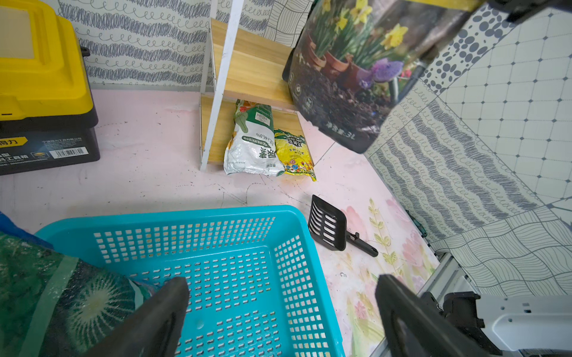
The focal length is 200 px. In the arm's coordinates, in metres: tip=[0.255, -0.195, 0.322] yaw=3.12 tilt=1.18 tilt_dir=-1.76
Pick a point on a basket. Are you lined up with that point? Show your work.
Basket: at (243, 254)
Going straight down, the gripper lands at: (210, 329)
Error right in the picture: about 0.038 m
Error up in the picture: about 0.111 m
Picture right, in the arm's axes = (cos(yaw), sin(yaw)) = (cos(3.12), sin(3.12)) = (-1.000, 0.022)
Picture up, in the arm's axes = (-sin(yaw), cos(yaw)) = (-0.022, -1.000)
Move = error right * picture right + error up * picture up = 0.038 * (-1.000, 0.022) + 0.111 * (-0.022, -1.000) = (-0.040, -0.110) m
Goal = tip + move = (0.255, -0.195) + (-0.040, -0.110) = (0.215, -0.305) m
Distance to move = sqrt((-0.040)^2 + (-0.110)^2) = 0.117 m
Lined up (within 0.02 m)? 0.117 >= 0.02, so no
